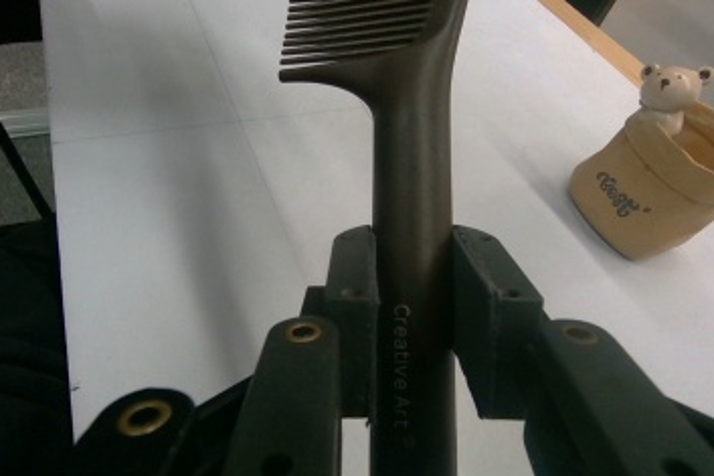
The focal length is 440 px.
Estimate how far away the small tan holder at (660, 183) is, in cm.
25.1
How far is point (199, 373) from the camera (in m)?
0.192
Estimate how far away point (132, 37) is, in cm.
32.2
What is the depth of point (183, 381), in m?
0.189
